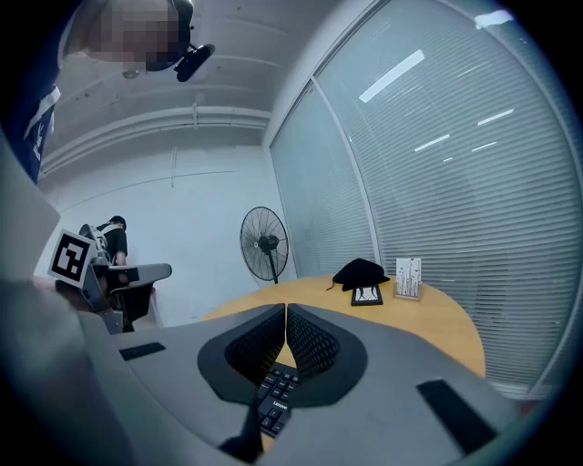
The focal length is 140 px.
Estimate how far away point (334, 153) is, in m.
0.89
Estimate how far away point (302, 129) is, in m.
1.12
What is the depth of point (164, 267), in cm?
18.0
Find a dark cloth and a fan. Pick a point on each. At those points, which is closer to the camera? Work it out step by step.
Dark cloth: pixel (361, 272), depth ≈ 62.0 cm
Fan: pixel (264, 237), depth ≈ 145.2 cm
Depths: 62.0 < 145.2
Answer: dark cloth
